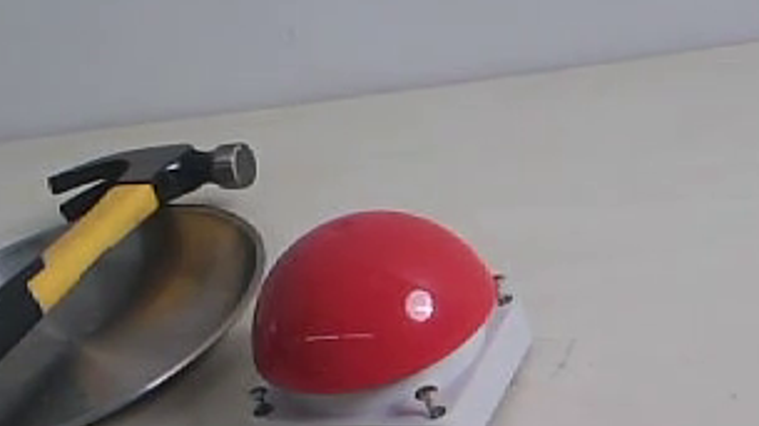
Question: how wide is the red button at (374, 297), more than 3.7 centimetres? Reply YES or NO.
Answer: YES

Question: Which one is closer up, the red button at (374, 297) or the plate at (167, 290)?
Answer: the red button

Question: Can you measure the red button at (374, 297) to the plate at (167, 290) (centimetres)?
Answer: 21.2 centimetres

